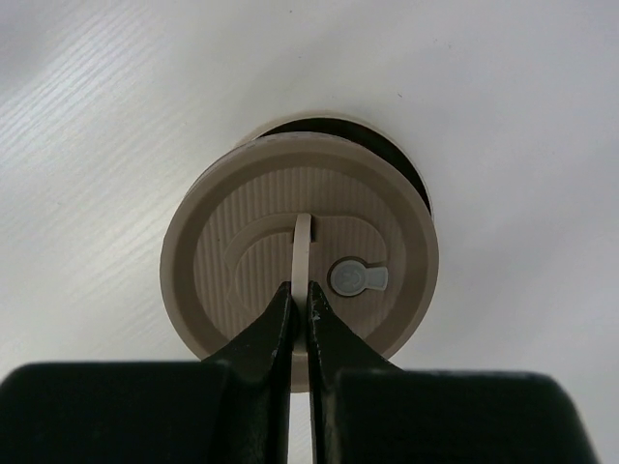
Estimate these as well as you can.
The beige lid @ (243, 280) is how far from the camera? [centimetres] Roughly is fine. Say it as you would aloud.
Answer:
fifteen centimetres
How far from the camera would you say pixel (379, 142) is? [centimetres] Roughly is fine. Say it as you would aloud.
Answer:
twenty-two centimetres
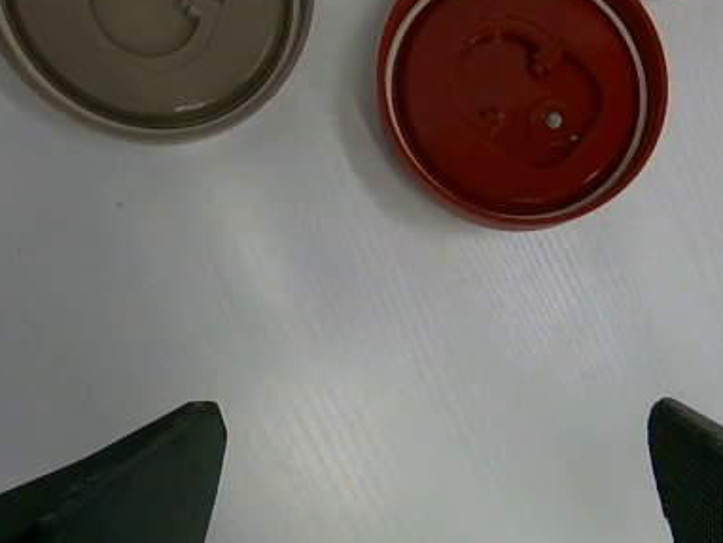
The red lid @ (523, 82) is how far from the camera? [centimetres] Roughly is fine. Say it as you would aloud.
Answer:
thirty-one centimetres
How far from the camera would you say pixel (379, 118) is? [centimetres] Roughly is fine. Say it as you would aloud.
Answer:
thirty-one centimetres
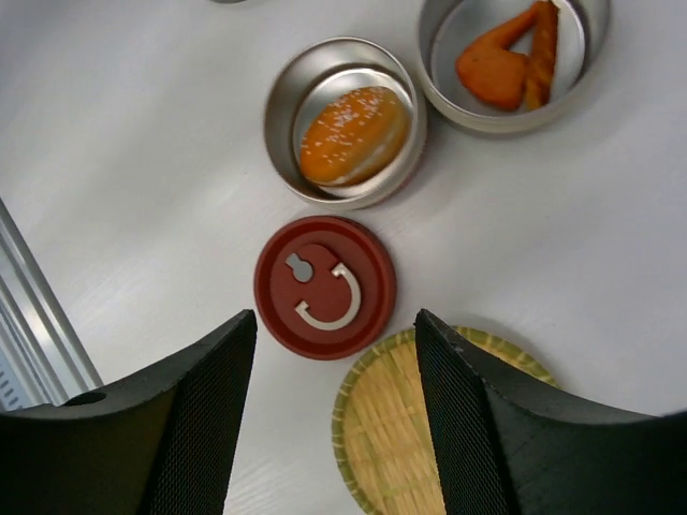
The red lid @ (325, 285) is how far from the camera? [centimetres] Roughly is fine. Say it as you would aloud.
Answer:
thirty-three centimetres
How far from the camera would you say the bun @ (352, 134) is? [centimetres] Roughly is fine. Say it as you would aloud.
Answer:
twenty-seven centimetres
